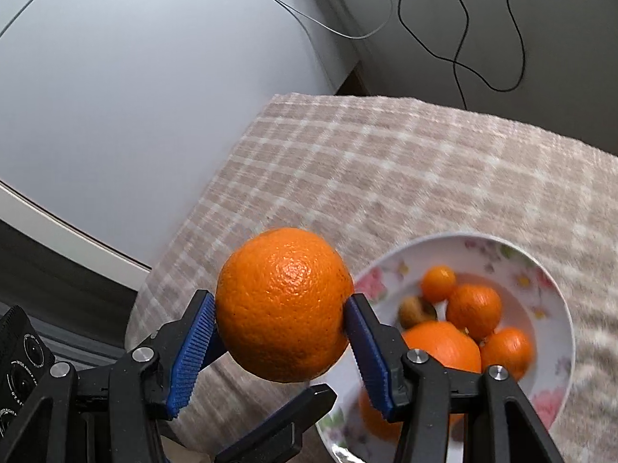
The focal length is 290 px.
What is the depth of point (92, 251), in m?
0.36
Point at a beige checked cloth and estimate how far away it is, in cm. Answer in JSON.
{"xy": [370, 173], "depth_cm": 27.3}
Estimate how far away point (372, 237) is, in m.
0.24
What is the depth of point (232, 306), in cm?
11.3
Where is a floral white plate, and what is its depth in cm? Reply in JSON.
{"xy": [341, 438], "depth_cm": 14.9}
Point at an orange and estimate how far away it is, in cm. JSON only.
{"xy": [283, 287], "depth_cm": 10.9}
